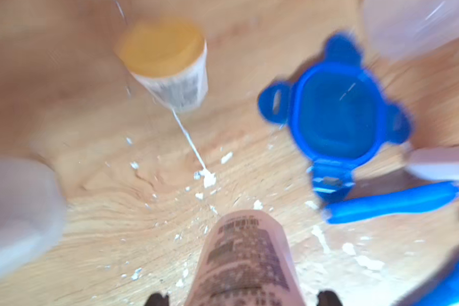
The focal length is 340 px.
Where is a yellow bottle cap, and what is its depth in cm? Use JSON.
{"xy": [158, 49], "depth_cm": 16.4}
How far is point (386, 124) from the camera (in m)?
0.289
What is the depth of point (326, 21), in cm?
30.2
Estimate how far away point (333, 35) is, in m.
0.300
